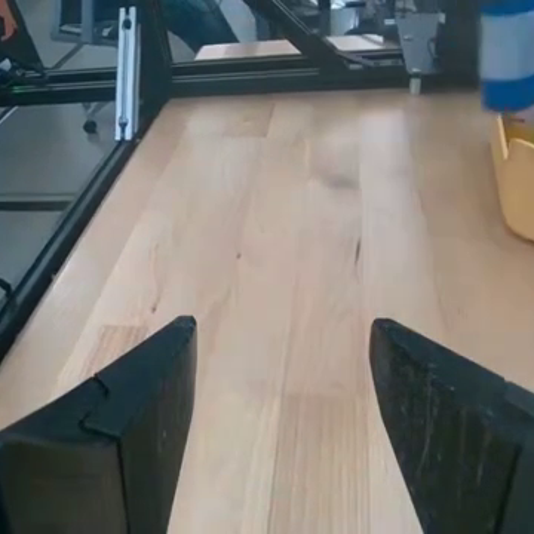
<question>sideways offset the round blue-capped food coloring bottle at x=512, y=61 vs gripper
Answer in a sentence.</question>
<answer>With respect to the gripper tips, the lateral displacement of the round blue-capped food coloring bottle at x=512, y=61 is 144 millimetres right.</answer>
